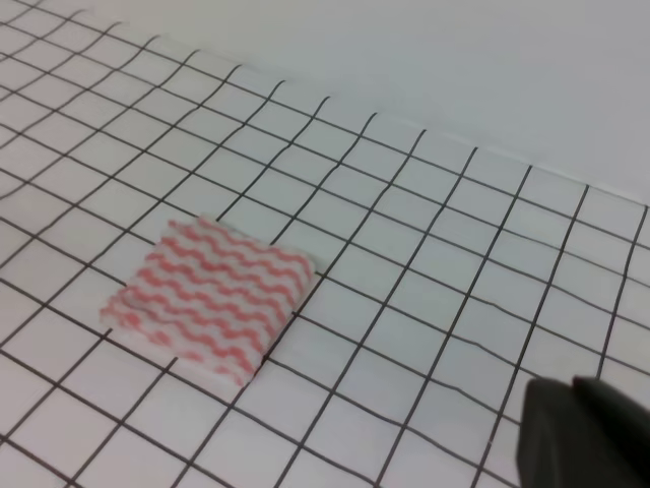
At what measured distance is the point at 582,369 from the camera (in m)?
0.41

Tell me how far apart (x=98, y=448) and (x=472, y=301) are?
25.9 cm

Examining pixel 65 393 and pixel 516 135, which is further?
pixel 516 135

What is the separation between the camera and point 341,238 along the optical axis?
0.46 m

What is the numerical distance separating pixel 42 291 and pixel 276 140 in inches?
8.94

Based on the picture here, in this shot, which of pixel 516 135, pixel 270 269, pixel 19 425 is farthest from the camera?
pixel 516 135

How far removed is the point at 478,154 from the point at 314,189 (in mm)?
154

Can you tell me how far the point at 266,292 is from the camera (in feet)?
1.33

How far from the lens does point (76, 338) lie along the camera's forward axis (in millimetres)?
380

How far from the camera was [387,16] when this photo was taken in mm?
498

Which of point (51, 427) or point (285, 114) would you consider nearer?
point (51, 427)

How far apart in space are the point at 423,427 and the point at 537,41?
292mm

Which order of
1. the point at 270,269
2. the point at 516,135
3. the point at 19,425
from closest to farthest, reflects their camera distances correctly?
1. the point at 19,425
2. the point at 270,269
3. the point at 516,135

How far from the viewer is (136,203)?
18.13 inches

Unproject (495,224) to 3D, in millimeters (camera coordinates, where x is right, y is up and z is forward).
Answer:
(142, 30, 487)

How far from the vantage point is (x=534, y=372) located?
1.317 feet

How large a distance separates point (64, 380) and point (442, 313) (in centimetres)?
24.4

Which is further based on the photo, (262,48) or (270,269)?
(262,48)

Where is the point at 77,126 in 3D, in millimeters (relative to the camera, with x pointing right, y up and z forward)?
(-195, 112, 512)

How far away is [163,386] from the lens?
0.36 m

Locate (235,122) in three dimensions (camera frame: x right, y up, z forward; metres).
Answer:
(-0.069, 0.122, 0.538)

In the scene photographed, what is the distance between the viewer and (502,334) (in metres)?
0.42

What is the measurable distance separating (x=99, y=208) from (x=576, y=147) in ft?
1.23
